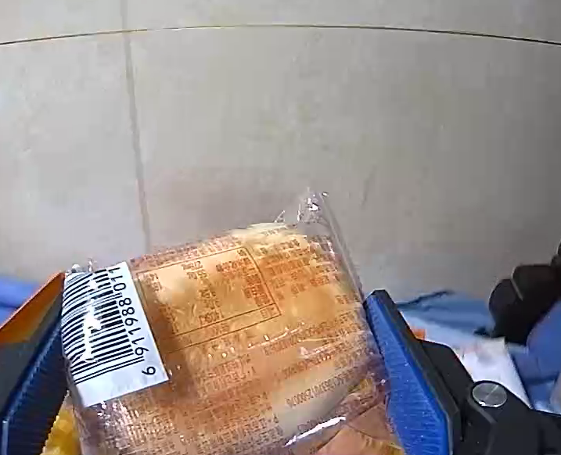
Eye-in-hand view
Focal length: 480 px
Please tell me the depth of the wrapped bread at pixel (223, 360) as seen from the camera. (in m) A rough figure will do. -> 0.10 meters
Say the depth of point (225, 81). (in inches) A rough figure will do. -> 17 inches
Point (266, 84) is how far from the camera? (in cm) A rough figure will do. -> 44 centimeters
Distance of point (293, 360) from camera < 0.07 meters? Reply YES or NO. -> NO
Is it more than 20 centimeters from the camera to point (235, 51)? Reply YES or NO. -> YES
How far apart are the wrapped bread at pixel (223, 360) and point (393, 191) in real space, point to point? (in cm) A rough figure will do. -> 41 centimeters
